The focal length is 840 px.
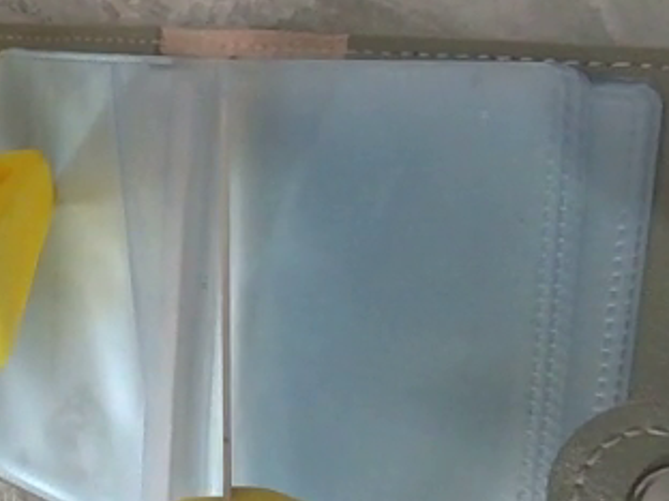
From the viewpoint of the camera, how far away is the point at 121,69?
16.1 centimetres

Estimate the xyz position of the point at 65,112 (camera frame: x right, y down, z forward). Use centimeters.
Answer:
(-5.6, -2.9, 16.9)

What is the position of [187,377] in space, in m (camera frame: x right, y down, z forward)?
(-0.028, 0.024, 0.159)

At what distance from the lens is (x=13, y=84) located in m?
0.177

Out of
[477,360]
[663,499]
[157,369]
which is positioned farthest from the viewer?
[157,369]

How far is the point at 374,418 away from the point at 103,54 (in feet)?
0.290

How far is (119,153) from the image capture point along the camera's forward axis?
163 millimetres

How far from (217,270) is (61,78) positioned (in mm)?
56

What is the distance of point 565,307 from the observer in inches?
4.97

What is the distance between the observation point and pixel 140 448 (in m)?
0.168

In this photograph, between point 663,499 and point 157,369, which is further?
point 157,369

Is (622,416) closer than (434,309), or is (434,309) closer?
(622,416)

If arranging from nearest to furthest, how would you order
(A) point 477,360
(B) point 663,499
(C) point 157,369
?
(B) point 663,499 → (A) point 477,360 → (C) point 157,369

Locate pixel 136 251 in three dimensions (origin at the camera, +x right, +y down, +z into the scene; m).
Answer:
(-0.039, 0.000, 0.163)

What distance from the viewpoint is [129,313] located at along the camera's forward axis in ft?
0.544

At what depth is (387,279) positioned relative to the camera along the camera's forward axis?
137 mm

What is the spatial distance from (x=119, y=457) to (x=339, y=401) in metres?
0.057

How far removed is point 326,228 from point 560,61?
0.044 metres

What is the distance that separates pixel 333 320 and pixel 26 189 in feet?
0.201

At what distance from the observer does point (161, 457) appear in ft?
0.541

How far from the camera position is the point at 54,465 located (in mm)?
182

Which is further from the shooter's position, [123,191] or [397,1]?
[123,191]

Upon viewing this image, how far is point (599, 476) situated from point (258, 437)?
60 millimetres
